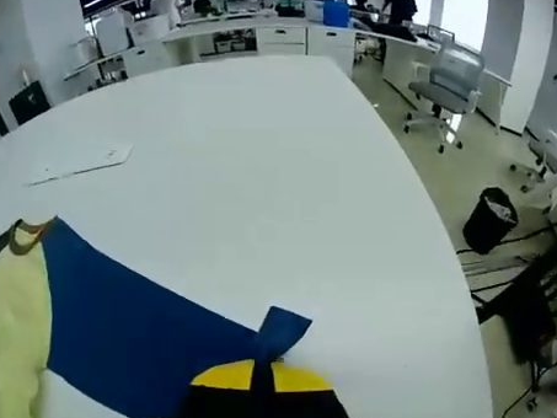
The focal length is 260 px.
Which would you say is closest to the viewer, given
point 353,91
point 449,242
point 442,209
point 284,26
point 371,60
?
point 449,242

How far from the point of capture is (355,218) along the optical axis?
0.963ft

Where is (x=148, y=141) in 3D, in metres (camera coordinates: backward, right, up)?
(-0.431, -0.239, 0.132)

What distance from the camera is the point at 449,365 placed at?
0.557ft

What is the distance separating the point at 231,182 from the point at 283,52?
2.025 m

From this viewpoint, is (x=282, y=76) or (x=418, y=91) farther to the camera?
(x=418, y=91)

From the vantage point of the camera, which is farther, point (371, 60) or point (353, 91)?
point (371, 60)

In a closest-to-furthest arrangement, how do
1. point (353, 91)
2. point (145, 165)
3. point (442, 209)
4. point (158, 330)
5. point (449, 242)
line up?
point (158, 330)
point (449, 242)
point (145, 165)
point (353, 91)
point (442, 209)

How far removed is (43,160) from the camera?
44.9 cm

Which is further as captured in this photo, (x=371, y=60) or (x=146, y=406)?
(x=371, y=60)

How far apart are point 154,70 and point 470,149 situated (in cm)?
291.1

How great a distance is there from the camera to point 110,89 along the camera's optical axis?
2.523ft

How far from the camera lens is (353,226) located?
284 millimetres

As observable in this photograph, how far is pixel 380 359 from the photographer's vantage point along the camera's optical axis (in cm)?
18.3

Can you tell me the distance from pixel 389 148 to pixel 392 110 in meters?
2.307

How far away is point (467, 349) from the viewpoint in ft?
0.582

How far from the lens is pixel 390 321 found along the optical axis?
0.206 meters

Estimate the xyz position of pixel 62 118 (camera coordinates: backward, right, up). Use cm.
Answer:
(-64.9, -75.6, 36.0)

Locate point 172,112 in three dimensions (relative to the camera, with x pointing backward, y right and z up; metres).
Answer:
(-0.516, -0.228, 0.221)

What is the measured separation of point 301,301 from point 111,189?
1.065 ft

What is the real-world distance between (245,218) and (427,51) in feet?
9.262

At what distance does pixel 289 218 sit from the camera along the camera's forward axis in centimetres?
29.3

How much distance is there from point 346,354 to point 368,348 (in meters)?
0.021
